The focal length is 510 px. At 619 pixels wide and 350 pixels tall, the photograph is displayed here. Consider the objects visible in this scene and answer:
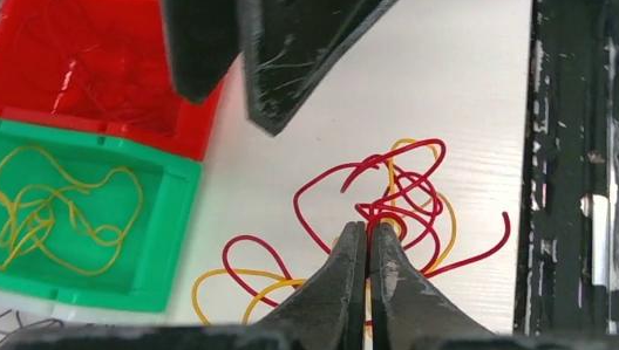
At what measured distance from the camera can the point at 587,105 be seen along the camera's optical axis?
0.391 meters

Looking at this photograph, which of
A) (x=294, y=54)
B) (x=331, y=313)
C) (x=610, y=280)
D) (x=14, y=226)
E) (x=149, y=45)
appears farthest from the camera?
(x=149, y=45)

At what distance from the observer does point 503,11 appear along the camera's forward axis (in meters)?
0.427

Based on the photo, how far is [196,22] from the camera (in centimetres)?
18.7

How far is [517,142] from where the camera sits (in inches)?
15.75

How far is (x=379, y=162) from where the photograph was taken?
42.1 cm

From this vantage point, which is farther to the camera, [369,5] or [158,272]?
[158,272]

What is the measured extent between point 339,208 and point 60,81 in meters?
0.287

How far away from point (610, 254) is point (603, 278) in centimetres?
1.9

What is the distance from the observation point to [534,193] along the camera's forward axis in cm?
38.8

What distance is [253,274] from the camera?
1.395 feet

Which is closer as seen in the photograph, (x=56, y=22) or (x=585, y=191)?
(x=585, y=191)

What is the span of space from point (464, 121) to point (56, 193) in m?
0.355

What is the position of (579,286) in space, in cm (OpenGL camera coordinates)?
(20.7, -8.6, -36.4)

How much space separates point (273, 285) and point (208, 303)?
0.057 m

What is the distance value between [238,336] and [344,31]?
127 millimetres

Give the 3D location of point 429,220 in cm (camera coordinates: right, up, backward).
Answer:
(9.8, -3.7, -40.2)

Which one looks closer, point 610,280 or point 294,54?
point 294,54

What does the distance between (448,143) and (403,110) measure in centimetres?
4.8

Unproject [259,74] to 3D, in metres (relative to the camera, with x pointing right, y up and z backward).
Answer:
(-0.013, 0.028, -0.142)

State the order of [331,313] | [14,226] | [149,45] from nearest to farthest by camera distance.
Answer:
[331,313]
[14,226]
[149,45]

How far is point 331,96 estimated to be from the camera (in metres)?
0.444

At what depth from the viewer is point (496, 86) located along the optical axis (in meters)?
0.414
